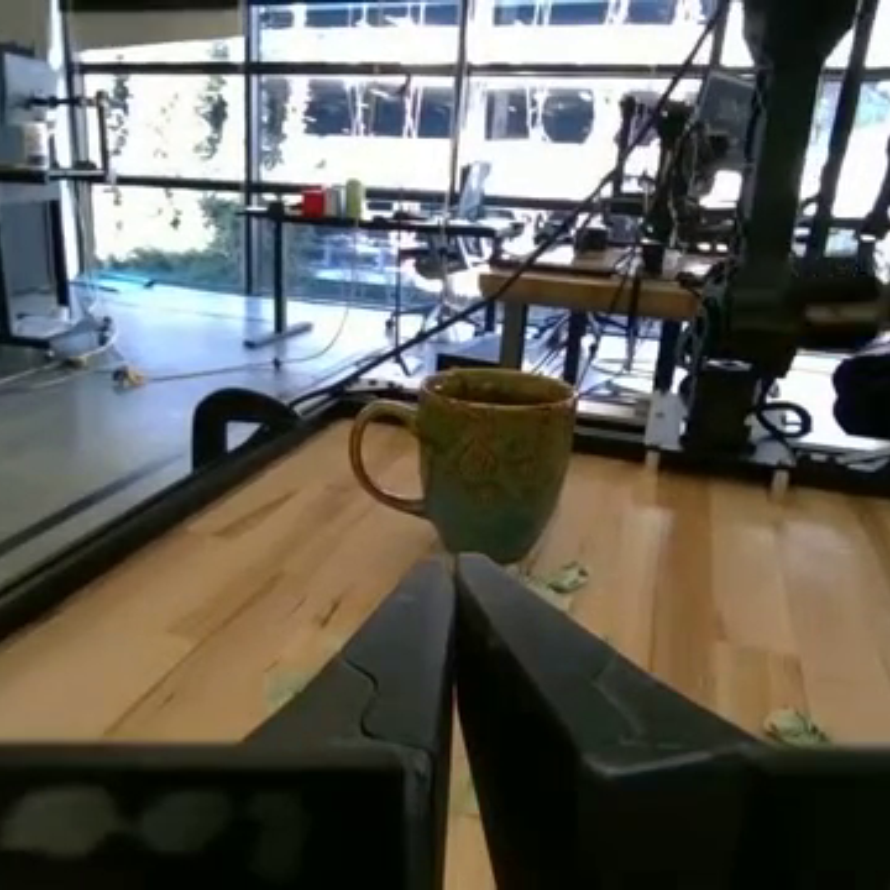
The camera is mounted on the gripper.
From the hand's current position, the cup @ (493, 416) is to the right.
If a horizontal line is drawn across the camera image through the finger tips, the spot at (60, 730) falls below it.
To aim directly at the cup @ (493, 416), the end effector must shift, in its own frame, down.
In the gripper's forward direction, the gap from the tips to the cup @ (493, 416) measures 373 millimeters.
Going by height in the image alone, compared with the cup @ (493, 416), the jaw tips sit lower.
